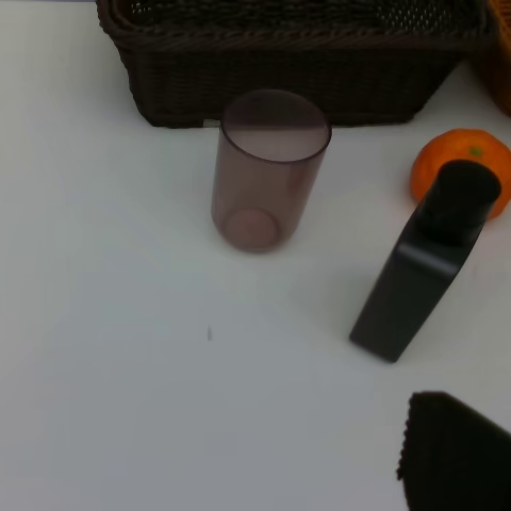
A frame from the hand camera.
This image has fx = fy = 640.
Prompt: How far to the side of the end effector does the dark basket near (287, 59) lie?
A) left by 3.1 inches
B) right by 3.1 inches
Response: B) right by 3.1 inches

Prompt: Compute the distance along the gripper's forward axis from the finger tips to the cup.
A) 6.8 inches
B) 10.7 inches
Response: B) 10.7 inches

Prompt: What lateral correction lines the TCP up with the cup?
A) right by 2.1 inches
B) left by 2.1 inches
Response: A) right by 2.1 inches

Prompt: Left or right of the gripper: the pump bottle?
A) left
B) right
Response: B) right

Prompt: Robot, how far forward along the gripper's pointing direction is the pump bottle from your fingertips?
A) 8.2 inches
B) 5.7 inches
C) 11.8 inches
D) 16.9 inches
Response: A) 8.2 inches

